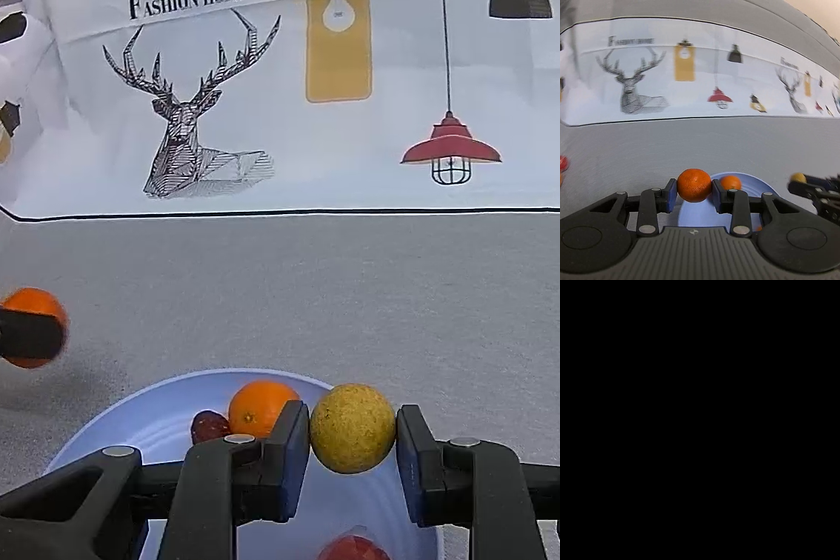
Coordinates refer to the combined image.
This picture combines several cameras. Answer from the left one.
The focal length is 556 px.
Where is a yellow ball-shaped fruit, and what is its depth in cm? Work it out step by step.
Location: (352, 426)
Opposite edges: (352, 384), (352, 474)
Span in pixels = 474 - 384 = 90 px
Real span ≈ 2.4 cm
Depth = focal length × real span / span in pixels = 556 × 2.4 / 90 = 14.8 cm
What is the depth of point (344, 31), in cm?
47.5
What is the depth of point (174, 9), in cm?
49.6
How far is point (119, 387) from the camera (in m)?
0.318
